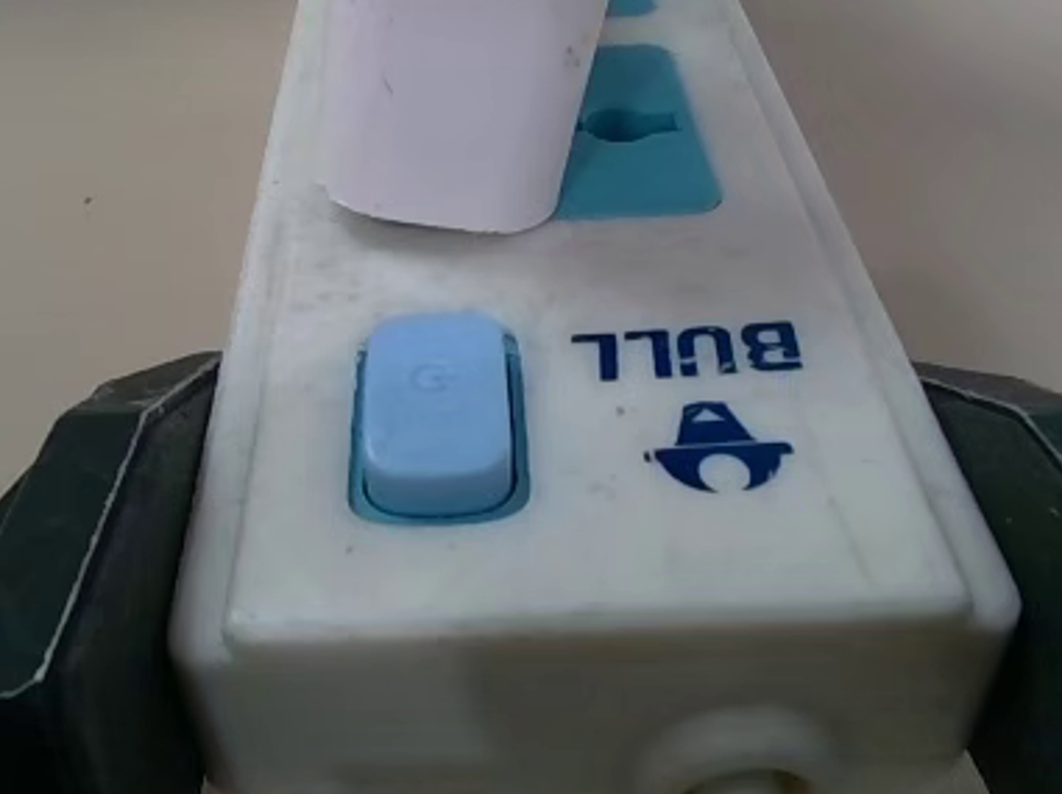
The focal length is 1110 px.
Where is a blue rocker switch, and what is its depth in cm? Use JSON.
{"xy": [436, 374], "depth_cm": 7.9}
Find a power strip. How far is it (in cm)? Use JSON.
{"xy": [734, 569], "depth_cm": 7.0}
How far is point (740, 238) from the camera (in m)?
0.095
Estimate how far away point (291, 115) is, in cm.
11.3
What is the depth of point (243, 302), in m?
0.091
